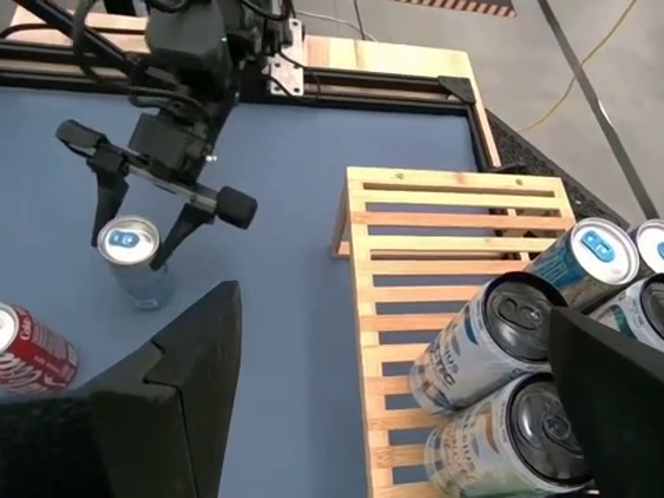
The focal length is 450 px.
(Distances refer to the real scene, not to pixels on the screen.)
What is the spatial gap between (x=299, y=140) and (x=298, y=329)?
0.979 feet

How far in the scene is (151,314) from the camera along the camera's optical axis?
53.4cm

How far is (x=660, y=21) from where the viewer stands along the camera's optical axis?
8.677 ft

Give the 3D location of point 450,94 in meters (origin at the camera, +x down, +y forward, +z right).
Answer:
(-0.267, 0.755, 0.205)

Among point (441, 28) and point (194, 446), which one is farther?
point (441, 28)

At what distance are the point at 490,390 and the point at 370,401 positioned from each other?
11.5cm

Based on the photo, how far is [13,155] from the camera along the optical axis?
613 millimetres

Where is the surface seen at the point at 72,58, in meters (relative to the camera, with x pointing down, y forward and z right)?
(-0.276, 0.685, -0.373)

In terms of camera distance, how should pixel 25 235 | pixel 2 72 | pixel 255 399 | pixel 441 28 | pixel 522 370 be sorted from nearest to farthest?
pixel 522 370
pixel 255 399
pixel 25 235
pixel 2 72
pixel 441 28

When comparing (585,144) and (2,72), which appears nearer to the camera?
(2,72)

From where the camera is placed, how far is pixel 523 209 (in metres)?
0.476

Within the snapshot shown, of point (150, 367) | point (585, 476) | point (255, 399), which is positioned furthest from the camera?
point (255, 399)

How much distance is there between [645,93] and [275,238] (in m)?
2.561

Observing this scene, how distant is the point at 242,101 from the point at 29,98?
28.5cm

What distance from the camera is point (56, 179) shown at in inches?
23.78

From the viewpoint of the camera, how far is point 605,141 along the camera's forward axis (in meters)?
2.012

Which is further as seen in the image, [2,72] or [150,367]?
[2,72]

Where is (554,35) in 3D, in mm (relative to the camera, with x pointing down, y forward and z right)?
(-1205, 2385, 1249)

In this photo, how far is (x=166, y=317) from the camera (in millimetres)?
535

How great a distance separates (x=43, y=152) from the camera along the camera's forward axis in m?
0.621

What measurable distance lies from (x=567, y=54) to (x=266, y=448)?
2619 mm

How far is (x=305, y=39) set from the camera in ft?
2.614

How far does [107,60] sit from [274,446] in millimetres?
591
